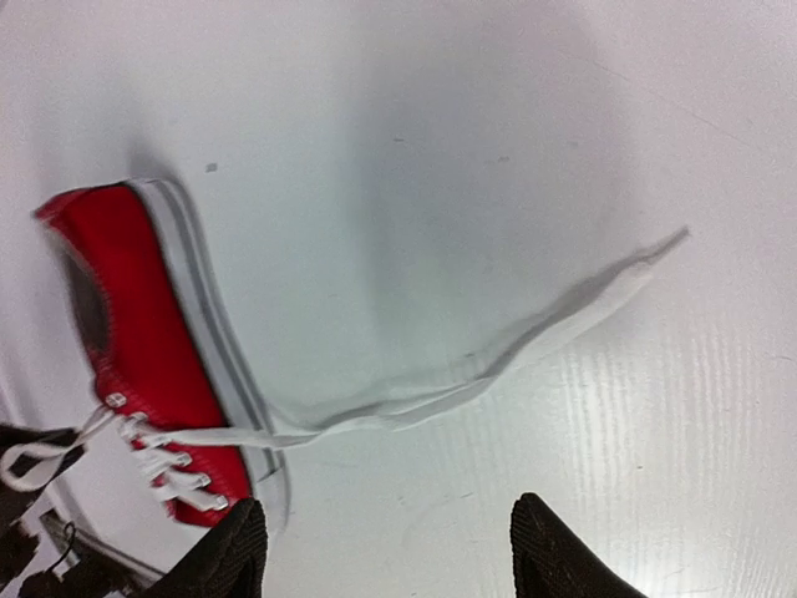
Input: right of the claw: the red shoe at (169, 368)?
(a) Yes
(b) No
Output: b
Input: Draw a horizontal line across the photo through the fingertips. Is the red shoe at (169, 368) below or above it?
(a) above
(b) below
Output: a
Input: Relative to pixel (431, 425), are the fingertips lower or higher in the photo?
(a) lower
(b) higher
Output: a
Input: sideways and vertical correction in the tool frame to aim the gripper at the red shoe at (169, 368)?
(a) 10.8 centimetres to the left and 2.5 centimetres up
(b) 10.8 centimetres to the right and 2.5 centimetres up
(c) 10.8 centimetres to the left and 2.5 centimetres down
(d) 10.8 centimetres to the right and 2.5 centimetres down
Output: c
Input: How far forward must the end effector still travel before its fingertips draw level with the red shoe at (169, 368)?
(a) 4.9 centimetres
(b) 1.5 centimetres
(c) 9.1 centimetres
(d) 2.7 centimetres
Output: c
